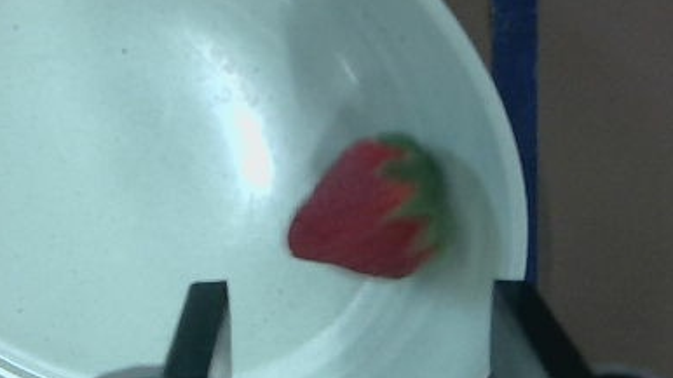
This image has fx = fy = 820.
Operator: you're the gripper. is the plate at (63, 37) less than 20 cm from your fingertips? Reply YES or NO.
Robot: YES
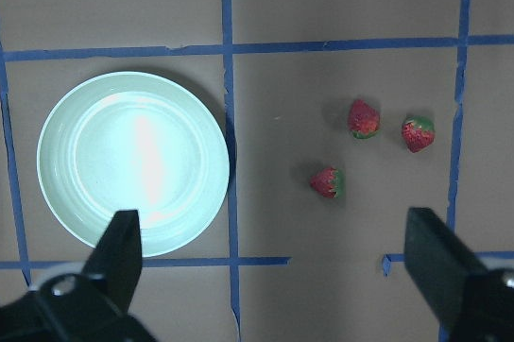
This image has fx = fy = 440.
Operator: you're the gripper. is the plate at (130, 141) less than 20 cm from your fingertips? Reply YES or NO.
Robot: NO
